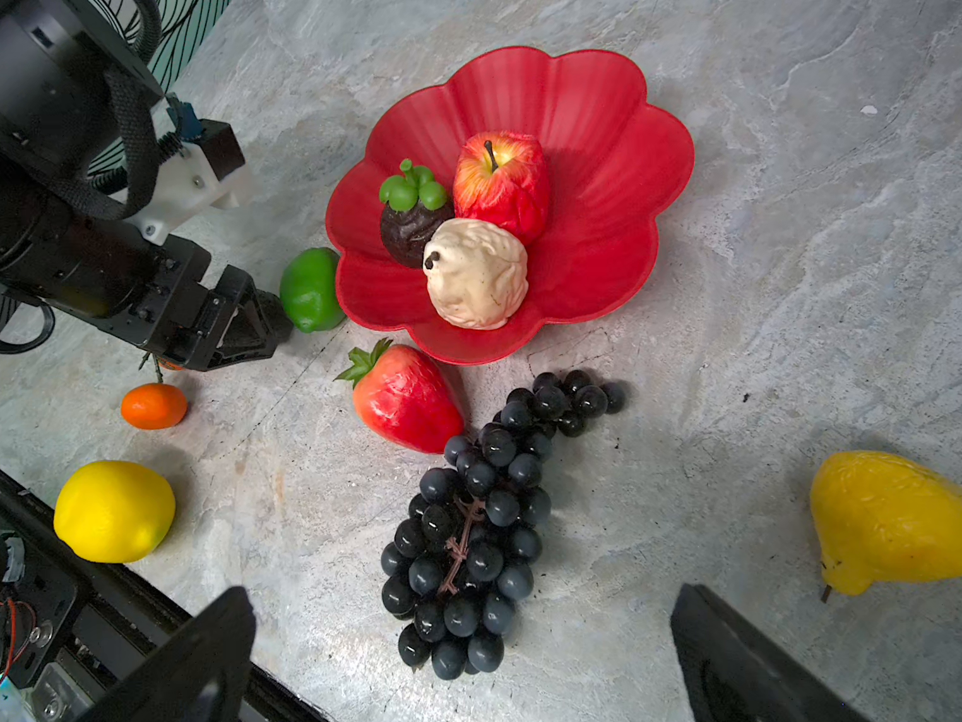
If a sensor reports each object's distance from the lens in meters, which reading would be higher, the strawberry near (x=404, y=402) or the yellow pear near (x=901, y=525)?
the strawberry
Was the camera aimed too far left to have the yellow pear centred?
yes
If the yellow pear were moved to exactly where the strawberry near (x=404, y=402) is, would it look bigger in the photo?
no
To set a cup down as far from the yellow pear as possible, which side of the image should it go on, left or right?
left
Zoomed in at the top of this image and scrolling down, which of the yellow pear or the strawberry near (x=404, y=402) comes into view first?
the strawberry
